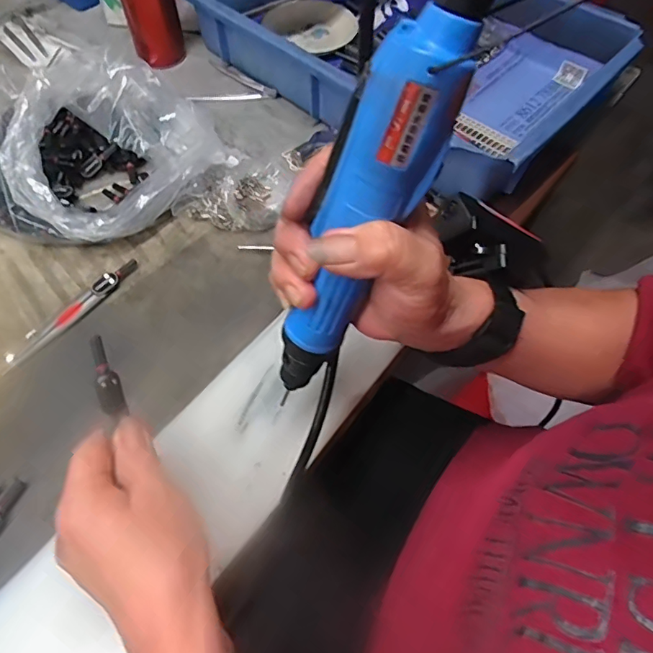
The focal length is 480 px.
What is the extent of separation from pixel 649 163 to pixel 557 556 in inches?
57.01

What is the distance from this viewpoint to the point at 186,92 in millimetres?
543

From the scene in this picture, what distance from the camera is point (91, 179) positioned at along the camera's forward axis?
1.514 ft

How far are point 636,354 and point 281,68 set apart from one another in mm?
422

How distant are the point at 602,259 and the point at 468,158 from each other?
1.216 meters

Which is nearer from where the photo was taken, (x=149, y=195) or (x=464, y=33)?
(x=464, y=33)

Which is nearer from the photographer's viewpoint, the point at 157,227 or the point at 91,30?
the point at 157,227

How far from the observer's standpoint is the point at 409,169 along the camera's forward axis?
18.3 cm

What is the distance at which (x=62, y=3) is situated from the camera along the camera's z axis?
61.1 cm

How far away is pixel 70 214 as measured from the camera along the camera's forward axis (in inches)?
15.37

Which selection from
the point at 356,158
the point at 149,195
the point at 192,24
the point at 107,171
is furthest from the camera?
the point at 192,24

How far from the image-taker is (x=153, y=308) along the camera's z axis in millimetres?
404

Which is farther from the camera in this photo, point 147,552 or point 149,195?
point 149,195

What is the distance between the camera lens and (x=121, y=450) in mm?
256

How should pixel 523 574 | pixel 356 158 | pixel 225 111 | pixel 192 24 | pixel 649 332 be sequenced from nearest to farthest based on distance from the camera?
pixel 356 158 → pixel 523 574 → pixel 649 332 → pixel 225 111 → pixel 192 24

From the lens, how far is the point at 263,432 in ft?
1.140

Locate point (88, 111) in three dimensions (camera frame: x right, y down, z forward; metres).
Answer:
(-0.229, -0.208, 0.441)

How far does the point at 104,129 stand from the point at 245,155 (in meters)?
0.138

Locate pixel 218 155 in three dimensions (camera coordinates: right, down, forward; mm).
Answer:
(-111, -176, 479)

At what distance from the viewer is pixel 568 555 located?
22.7cm

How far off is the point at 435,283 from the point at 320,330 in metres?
0.065

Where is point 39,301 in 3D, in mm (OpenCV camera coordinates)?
(-242, -23, 397)

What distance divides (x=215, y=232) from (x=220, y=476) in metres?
0.217
